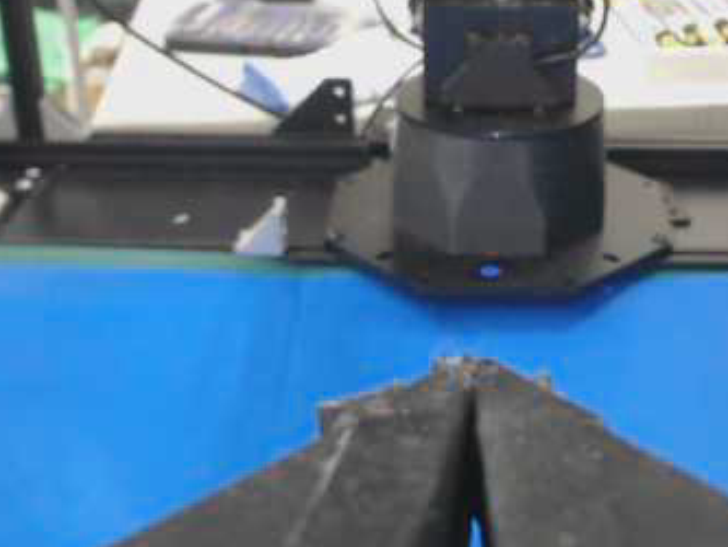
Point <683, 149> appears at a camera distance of 940 millimetres.
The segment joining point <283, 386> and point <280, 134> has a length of 333 millimetres.
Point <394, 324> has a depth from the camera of 763 millimetres.
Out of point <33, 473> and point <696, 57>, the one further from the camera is point <696, 57>.
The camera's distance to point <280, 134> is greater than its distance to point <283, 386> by 296 millimetres.
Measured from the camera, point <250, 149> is 960 millimetres away.
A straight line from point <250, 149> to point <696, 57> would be 385 millimetres long.
